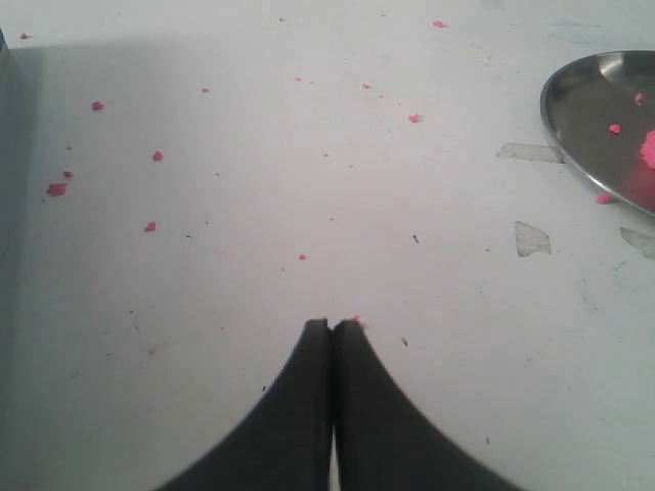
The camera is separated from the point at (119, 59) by 467mm.
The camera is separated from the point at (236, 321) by 268mm.
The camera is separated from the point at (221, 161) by 365mm.
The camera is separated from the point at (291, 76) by 454mm.
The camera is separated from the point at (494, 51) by 493mm.
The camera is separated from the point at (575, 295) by 286mm.
